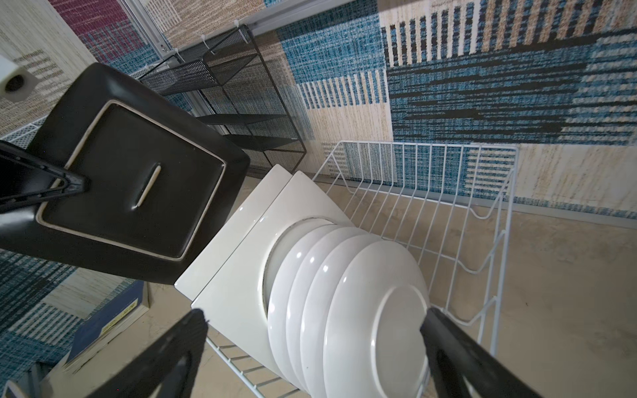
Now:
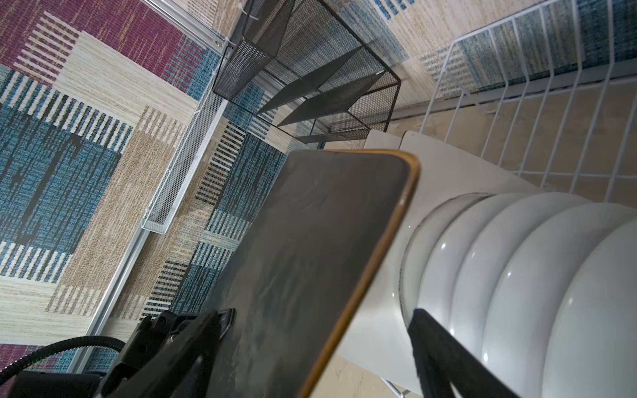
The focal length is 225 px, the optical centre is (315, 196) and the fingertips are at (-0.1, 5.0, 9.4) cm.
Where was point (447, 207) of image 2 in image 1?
[310, 221]
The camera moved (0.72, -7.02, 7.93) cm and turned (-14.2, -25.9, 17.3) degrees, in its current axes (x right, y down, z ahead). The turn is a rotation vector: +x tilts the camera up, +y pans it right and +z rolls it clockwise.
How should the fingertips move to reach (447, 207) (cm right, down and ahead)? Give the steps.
In image 1: (310, 221)
Lens distortion: small
Without the rotation = (310, 221) rotated by (14.2, 25.9, -17.3) degrees = (417, 148)
Parallax in y = 148 - 207 = -59 px
Pixels from centre = 148 - 196 = -48 px
Depth = (focal length * move down - pixels from centre * move ahead) / parallax = (225 * (-7.02) - (-48) * 7.93) / (-59) = (-1579.5 - (-380.64)) / (-59) = -1198.86 / (-59) = 20.3 cm
Right of the camera = (x - centre x) * depth / focal length = (447 - 315) * 20.3 / 225 = 11.9 cm
Down from the camera = (y - centre y) * depth / focal length = (207 - 196) * 20.3 / 225 = 1.0 cm
From the fingertips = (right, down, depth) - fingertips = (11.9, 1.0, 20.3) - (-0.1, 5.0, 9.4) = (12.0, -4.0, 10.9) cm
Is that point where the fingertips would close? no
